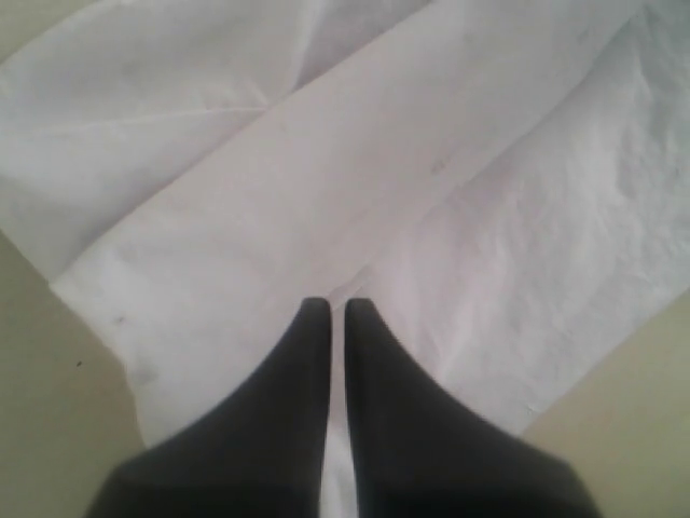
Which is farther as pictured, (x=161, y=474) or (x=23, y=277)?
(x=23, y=277)

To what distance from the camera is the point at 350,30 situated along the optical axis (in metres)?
0.231

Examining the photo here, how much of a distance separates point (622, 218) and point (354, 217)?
15.7 cm

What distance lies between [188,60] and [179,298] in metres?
0.096

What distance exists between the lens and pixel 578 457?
1.013 feet

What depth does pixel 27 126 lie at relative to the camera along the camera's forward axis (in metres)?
0.195

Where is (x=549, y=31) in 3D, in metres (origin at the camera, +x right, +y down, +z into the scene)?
(0.101, -0.099, 0.261)

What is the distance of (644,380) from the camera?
0.318 m

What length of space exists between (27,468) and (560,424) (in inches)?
10.32

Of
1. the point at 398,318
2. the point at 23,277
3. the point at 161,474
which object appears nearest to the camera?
the point at 161,474

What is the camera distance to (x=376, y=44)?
23.3 cm

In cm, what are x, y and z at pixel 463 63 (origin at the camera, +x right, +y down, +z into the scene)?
(5.5, -7.9, 24.5)

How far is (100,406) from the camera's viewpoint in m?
0.217

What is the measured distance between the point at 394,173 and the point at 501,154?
5.9cm

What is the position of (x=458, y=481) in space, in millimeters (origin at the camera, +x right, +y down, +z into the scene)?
(13, 28, 60)

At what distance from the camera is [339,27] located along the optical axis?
9.01 inches

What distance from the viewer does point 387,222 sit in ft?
0.811

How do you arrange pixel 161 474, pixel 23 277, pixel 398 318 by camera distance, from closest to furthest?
pixel 161 474 → pixel 23 277 → pixel 398 318

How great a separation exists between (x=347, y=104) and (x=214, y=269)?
9.2cm

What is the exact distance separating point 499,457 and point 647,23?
0.296 metres

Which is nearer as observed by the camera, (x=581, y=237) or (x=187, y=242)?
(x=187, y=242)

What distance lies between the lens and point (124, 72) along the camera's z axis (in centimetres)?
20.3

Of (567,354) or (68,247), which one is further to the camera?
(567,354)
